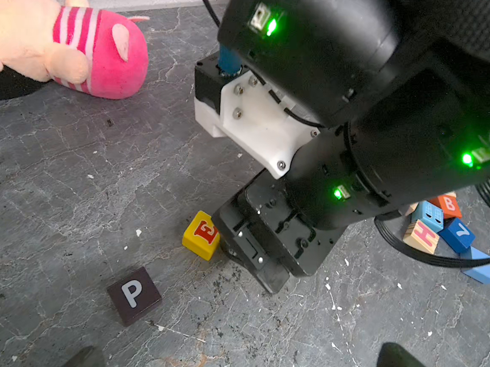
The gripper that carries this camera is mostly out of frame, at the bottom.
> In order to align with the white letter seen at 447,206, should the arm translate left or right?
right
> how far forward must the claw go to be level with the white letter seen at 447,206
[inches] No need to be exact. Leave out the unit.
10
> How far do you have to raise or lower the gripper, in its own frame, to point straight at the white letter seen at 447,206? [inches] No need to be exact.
3 down
